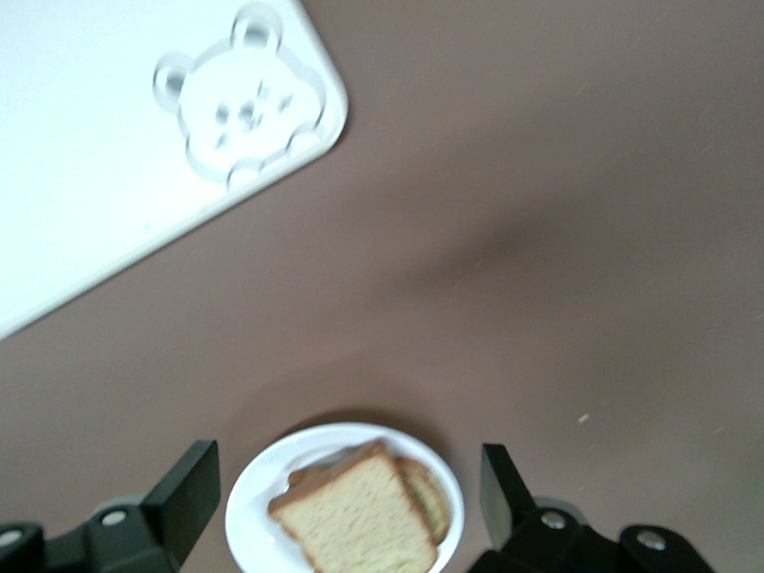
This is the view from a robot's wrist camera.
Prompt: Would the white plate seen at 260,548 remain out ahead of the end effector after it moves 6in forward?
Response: Yep

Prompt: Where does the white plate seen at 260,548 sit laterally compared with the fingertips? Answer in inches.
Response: 4.3 to the left

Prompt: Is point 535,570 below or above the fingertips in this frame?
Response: Below

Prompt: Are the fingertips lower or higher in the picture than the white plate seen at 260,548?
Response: Higher

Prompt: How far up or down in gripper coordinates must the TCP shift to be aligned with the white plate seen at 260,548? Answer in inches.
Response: 9.0 down

